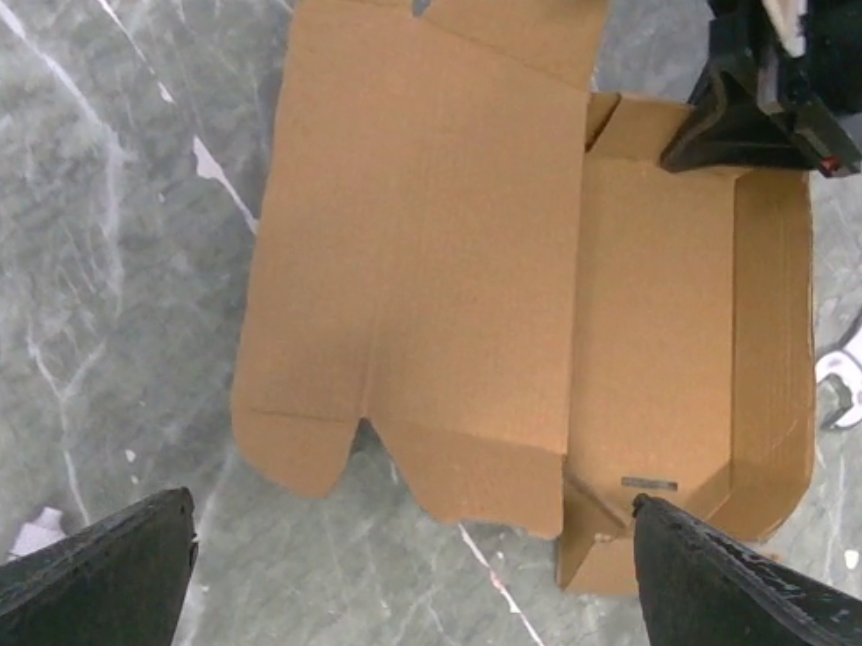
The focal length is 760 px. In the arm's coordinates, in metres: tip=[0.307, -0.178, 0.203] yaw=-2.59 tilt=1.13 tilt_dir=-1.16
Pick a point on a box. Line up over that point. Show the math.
Box: pixel (529, 299)
Where the gripper would land: (300, 552)
Error right in the picture ≈ 0.085 m
Error up in the picture ≈ 0.106 m
Picture right, in the arm's axes = (cos(yaw), sin(yaw)) = (cos(-2.59), sin(-2.59)) = (-0.852, -0.524)
Picture up, in the arm's axes = (-sin(yaw), cos(yaw)) = (0.524, -0.852)
Move = error right · picture right + error up · picture up = 0.085 · (-0.852, -0.524) + 0.106 · (0.524, -0.852) = (-0.017, -0.135) m
Target = tip + move = (0.307, -0.178) + (-0.017, -0.135) = (0.290, -0.313) m
Distance to move = √((-0.017)² + (-0.135)²) = 0.136 m
Lined up before moving (within 0.02 m)? 0.136 ≥ 0.02, so no
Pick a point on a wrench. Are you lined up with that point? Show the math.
Wrench: pixel (845, 366)
Where the gripper would land: (300, 552)
Error right in the picture ≈ 0.293 m
Error up in the picture ≈ 0.110 m
Picture right, in the arm's axes = (cos(yaw), sin(yaw)) = (cos(-2.59), sin(-2.59)) = (-0.852, -0.524)
Picture up, in the arm's axes = (-sin(yaw), cos(yaw)) = (0.524, -0.852)
Move = error right · picture right + error up · picture up = 0.293 · (-0.852, -0.524) + 0.110 · (0.524, -0.852) = (-0.192, -0.247) m
Target = tip + move = (0.307, -0.178) + (-0.192, -0.247) = (0.115, -0.425) m
Distance to move = √((-0.192)² + (-0.247)²) = 0.313 m
Lined up (within 0.02 m)? 0.313 ≥ 0.02, so no
